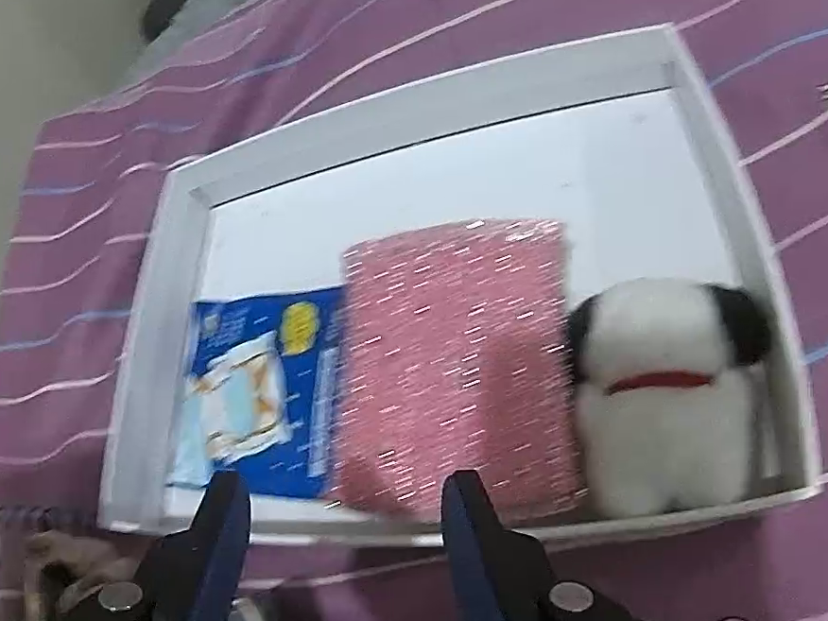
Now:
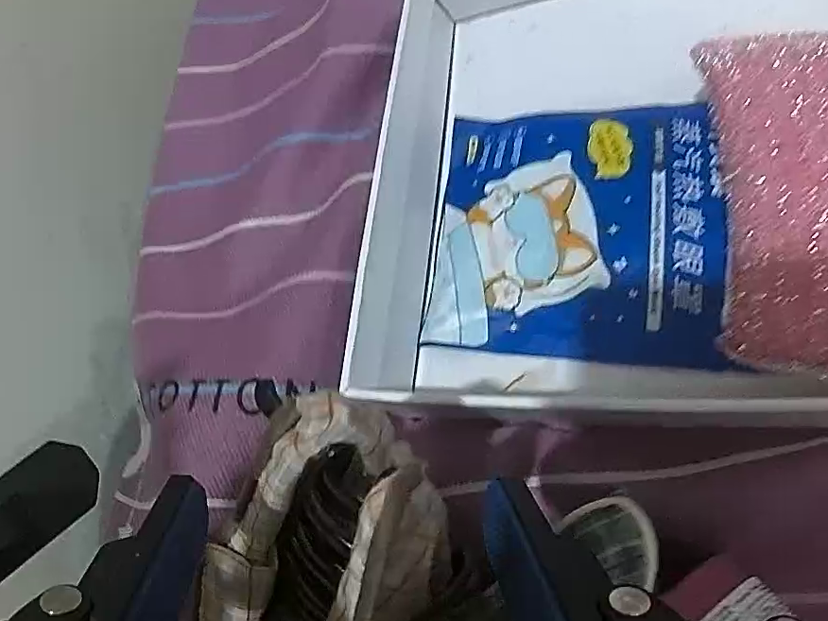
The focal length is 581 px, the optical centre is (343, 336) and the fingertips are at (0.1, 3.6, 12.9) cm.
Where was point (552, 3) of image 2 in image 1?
[287, 187]
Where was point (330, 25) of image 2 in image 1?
[115, 214]
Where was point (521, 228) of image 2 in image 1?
[232, 395]
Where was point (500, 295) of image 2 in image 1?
[216, 448]
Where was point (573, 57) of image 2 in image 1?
[290, 242]
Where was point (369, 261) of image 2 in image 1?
[123, 424]
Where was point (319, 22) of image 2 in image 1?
[110, 207]
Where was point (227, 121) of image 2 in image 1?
[45, 290]
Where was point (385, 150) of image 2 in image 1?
[137, 336]
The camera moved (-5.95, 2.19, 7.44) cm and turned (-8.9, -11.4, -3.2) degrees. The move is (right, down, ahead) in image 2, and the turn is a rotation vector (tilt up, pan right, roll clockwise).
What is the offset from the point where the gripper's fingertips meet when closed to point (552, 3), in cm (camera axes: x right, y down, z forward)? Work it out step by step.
In image 1: (287, 187)
Lens distortion: too large to triangulate
Depth by eye ~ 21.6 cm
Right of the camera ~ 9.3 cm
Down from the camera ~ -14.8 cm
From the fingertips = (right, down, depth) - fingertips = (9.3, -14.8, 21.6) - (0.1, 3.6, 12.9) = (9.2, -18.4, 8.7) cm
Between the fingers? no
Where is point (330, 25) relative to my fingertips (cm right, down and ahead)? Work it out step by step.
In image 1: (115, 214)
Lens distortion: too large to triangulate
Depth by eye ~ 25.8 cm
Right of the camera ~ -0.6 cm
Down from the camera ~ -15.3 cm
From the fingertips = (right, down, depth) - fingertips = (-0.6, -15.3, 25.8) - (0.1, 3.6, 12.9) = (-0.7, -18.9, 12.9) cm
Between the fingers? no
